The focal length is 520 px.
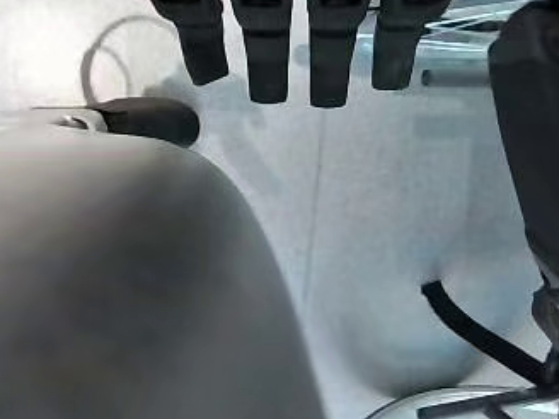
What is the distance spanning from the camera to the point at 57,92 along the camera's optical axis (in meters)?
0.58

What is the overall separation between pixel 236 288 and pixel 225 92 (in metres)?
0.52

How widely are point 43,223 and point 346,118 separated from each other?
57.9cm

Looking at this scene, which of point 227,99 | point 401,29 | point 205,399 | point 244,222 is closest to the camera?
point 205,399

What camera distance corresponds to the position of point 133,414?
0.244 ft

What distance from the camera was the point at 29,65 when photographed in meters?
0.57

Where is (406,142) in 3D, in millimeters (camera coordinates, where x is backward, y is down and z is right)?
(-662, -89, 168)

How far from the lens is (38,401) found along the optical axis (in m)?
0.07

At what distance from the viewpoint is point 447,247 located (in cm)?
70.5

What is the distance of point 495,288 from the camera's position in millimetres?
728

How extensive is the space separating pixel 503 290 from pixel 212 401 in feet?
2.38

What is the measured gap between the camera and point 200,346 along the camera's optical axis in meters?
0.09

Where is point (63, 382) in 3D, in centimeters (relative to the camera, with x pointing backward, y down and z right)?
(-7.1, 2.2, -2.7)

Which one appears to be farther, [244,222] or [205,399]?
[244,222]

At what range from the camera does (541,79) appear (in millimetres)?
58

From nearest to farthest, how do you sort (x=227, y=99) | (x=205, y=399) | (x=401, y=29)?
(x=205, y=399)
(x=401, y=29)
(x=227, y=99)

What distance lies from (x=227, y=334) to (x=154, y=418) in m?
0.03

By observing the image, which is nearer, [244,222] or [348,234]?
[244,222]

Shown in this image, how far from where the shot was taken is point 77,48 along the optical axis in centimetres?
57.3

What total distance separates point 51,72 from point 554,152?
0.60m

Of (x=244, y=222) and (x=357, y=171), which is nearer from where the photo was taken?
(x=244, y=222)

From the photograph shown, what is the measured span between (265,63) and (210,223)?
0.05 metres

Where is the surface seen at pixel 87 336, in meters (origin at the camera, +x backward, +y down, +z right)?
(-0.078, 0.018, -0.027)
